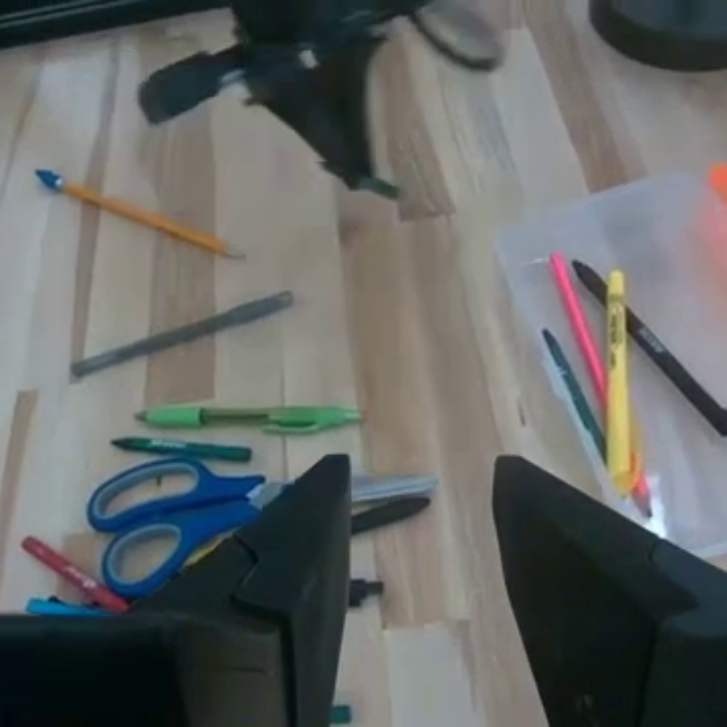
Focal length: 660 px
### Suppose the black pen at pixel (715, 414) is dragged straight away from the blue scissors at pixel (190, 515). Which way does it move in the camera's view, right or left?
right

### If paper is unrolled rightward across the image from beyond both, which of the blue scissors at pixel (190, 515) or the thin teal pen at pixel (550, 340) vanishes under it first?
the blue scissors

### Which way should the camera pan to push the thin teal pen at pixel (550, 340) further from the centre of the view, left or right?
left

